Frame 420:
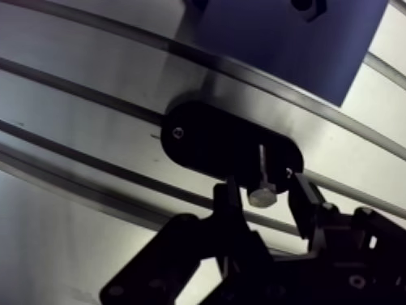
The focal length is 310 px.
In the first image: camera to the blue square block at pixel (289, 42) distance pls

123 mm

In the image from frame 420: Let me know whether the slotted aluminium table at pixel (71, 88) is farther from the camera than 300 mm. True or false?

False

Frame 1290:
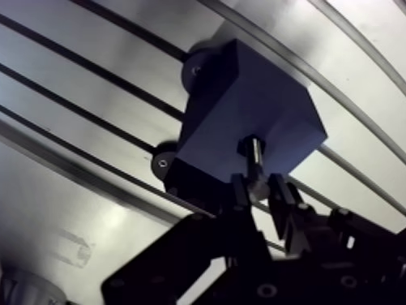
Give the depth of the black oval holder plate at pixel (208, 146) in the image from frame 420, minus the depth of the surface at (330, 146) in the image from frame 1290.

-75 mm

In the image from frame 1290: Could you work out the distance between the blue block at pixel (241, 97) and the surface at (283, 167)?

62 mm

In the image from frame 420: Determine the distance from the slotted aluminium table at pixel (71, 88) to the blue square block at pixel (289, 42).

156 mm

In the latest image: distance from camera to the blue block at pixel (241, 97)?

182 mm

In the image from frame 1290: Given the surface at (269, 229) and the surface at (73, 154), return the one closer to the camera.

The surface at (73, 154)

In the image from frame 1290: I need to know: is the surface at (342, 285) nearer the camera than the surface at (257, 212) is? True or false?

True

